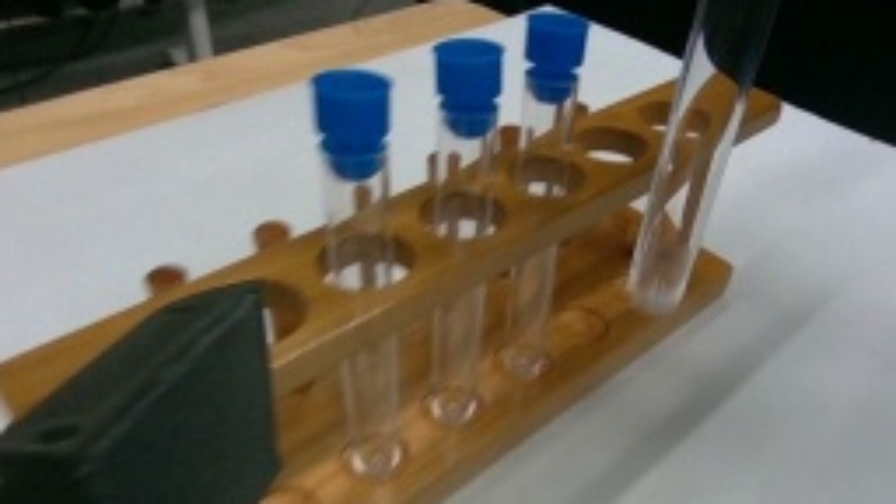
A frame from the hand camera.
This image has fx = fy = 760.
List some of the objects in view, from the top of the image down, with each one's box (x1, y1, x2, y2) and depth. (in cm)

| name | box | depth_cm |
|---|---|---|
| blue stopper | [525, 10, 588, 105] | 18.9 |
| blue stopper | [434, 38, 504, 136] | 17.0 |
| blue stopper | [312, 70, 392, 182] | 15.2 |

